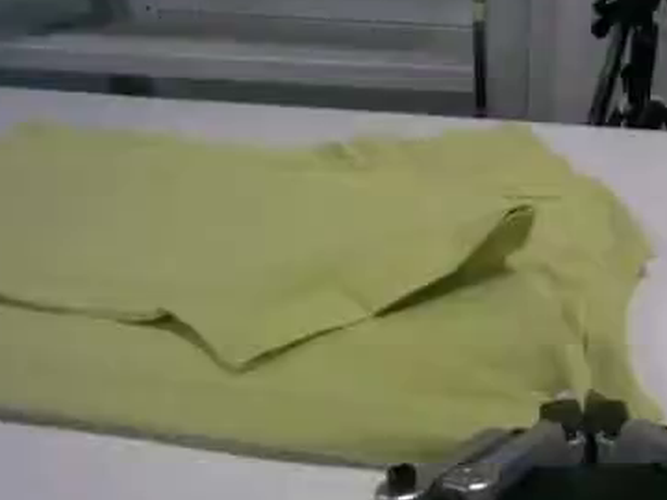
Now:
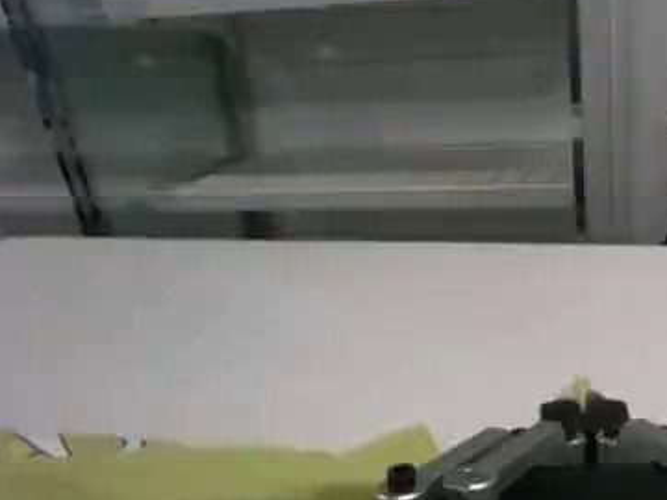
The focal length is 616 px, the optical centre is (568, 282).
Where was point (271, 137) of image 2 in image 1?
out of view
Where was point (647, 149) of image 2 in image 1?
[567, 43]
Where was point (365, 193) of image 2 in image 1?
[245, 64]
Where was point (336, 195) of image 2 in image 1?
[211, 64]
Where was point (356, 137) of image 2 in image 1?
[244, 5]
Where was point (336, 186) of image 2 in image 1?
[212, 54]
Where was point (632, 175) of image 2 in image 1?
[551, 70]
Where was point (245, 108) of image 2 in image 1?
out of view
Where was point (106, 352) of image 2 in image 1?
out of view
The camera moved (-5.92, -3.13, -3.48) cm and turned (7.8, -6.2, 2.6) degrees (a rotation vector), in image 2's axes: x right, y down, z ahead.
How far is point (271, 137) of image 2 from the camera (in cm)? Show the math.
In image 1: out of view, so can't triangulate
Depth by eye ≈ 153.7 cm
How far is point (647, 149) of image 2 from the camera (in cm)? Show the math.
In image 1: (567, 43)
Lens distortion: small
Corrected for the turn = (567, 43) rotated by (-7.8, 6.2, -2.6) degrees = (624, 133)
Disparity in x = 624 - 647 = -23 px
Pixels from centre = 624 - 568 = 56 px
Depth = (focal length · move right - pixels from centre · move ahead) / disparity = (616 · (-5.92) - 56 · (-3.48)) / (-23) = (-3646.72 - (-194.88)) / (-23) = -3451.84 / (-23) = 150.1 cm
